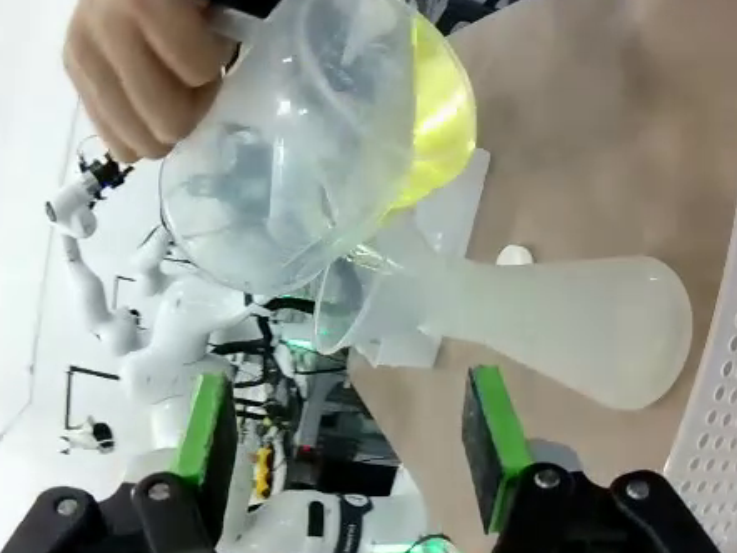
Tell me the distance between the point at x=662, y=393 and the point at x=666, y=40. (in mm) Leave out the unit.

270

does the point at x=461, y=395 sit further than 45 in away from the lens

No.

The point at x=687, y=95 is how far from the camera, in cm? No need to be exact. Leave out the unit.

38

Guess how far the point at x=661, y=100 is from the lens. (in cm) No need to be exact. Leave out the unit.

41

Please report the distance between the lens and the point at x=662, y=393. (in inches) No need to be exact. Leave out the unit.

14

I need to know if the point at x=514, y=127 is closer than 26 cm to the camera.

No.

